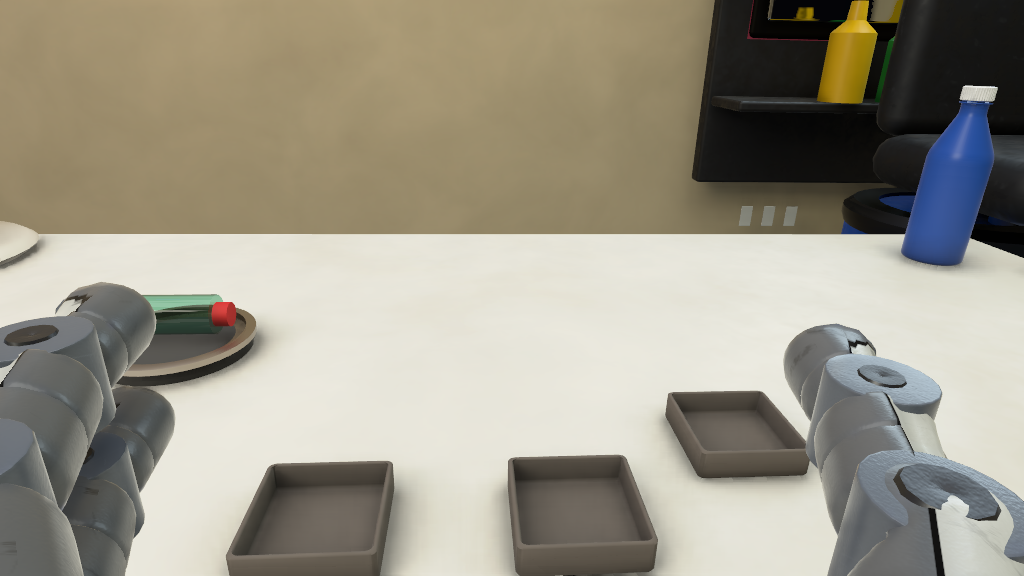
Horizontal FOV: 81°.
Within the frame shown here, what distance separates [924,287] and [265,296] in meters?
0.75

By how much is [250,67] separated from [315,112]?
23.5 centimetres

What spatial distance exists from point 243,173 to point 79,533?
7.143 feet

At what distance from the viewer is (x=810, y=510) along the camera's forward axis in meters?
0.35

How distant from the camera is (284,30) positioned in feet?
6.20

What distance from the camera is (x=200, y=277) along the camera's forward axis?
68.3 centimetres

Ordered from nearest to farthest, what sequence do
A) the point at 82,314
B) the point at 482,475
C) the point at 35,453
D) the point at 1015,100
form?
the point at 35,453, the point at 82,314, the point at 482,475, the point at 1015,100

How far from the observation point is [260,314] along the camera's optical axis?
0.59 m

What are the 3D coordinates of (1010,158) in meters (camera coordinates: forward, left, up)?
(1.170, -0.976, 0.253)

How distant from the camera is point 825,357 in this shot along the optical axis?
0.389 ft

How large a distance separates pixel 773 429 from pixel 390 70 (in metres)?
1.83

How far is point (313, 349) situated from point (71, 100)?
1.98m

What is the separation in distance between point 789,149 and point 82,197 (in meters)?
2.40

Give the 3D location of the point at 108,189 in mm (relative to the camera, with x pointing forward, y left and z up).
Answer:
(2031, 1371, 335)

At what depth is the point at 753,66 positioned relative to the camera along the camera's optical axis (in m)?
1.89

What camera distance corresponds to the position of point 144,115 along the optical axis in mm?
1953

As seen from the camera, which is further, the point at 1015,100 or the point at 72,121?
the point at 72,121

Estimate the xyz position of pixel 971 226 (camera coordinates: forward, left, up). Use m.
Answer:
(0.756, -0.582, 0.078)

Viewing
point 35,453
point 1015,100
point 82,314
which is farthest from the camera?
point 1015,100

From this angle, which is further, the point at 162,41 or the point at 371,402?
the point at 162,41

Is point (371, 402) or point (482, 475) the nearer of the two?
point (482, 475)

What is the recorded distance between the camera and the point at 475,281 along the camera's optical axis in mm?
689

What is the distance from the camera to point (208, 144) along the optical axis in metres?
2.00
